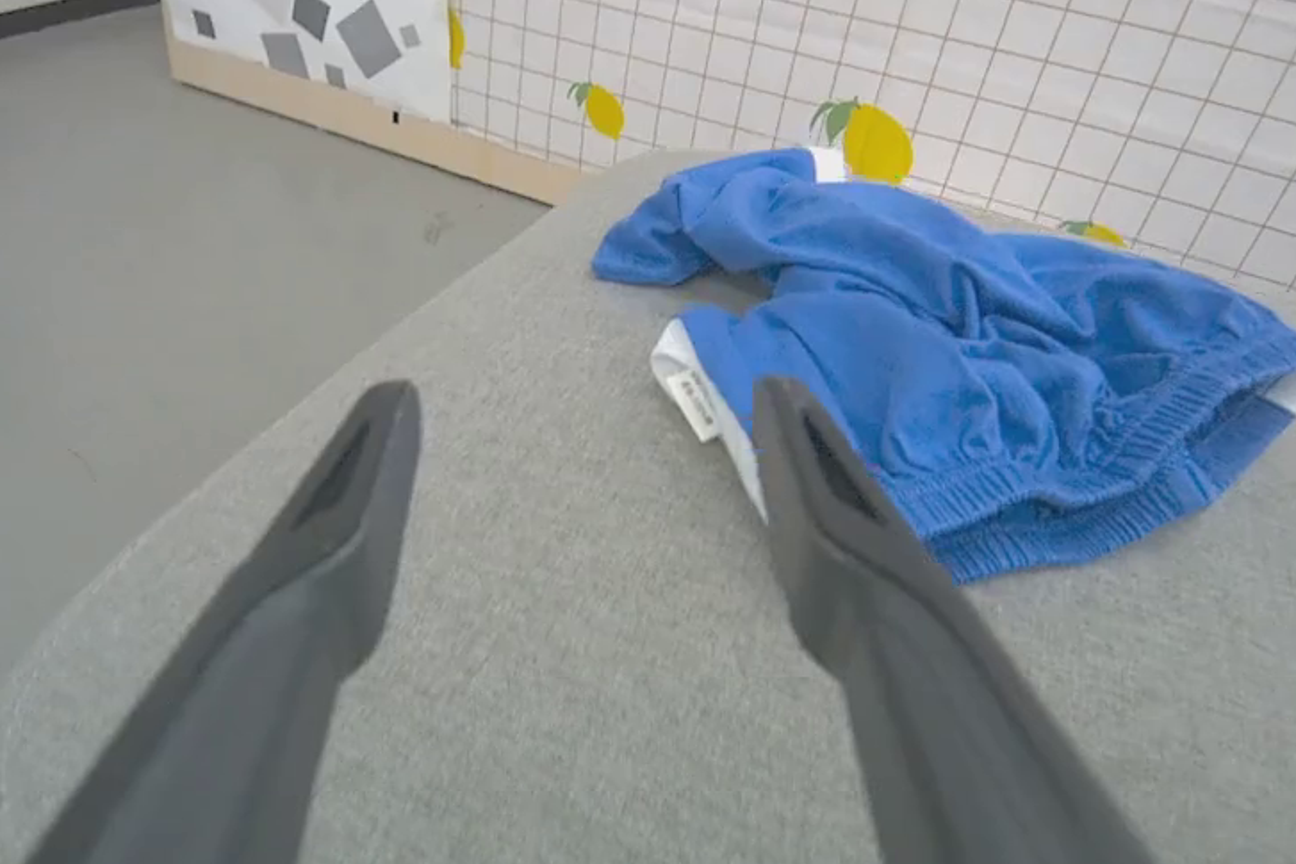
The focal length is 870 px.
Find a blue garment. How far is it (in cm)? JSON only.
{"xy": [1040, 374], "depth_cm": 26.5}
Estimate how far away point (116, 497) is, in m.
0.751
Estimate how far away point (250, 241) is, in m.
1.101
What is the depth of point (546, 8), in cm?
107.5
